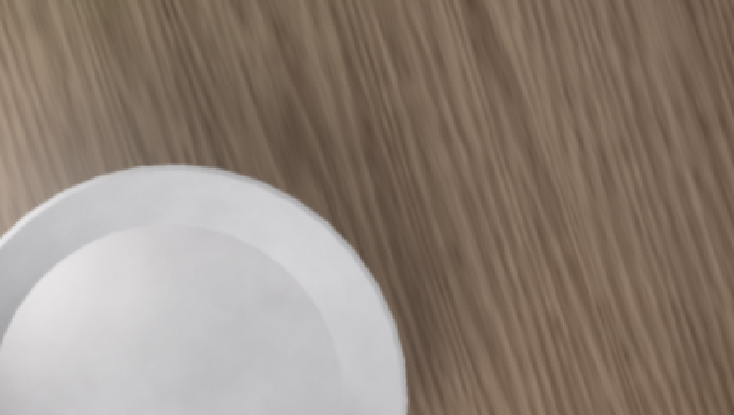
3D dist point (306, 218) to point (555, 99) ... 17cm
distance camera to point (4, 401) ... 84cm
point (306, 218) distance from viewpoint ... 84cm
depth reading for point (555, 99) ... 92cm
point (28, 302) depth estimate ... 85cm
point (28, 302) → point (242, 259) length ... 12cm
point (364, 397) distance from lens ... 86cm
